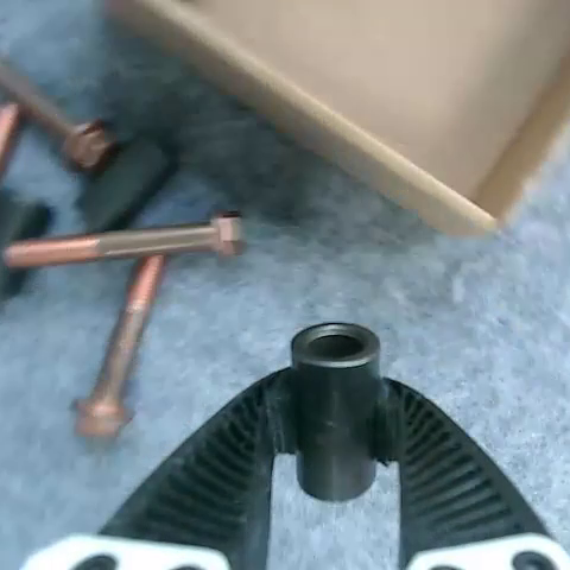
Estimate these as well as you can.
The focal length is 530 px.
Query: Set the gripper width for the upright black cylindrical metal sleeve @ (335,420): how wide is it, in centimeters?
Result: 1.7 cm
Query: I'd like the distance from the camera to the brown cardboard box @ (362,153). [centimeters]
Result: 14.9 cm
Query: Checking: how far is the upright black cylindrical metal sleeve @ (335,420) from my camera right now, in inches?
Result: 4.4 in
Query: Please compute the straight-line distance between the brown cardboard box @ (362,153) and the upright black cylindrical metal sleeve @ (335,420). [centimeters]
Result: 7.5 cm
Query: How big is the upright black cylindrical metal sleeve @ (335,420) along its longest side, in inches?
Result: 1.6 in
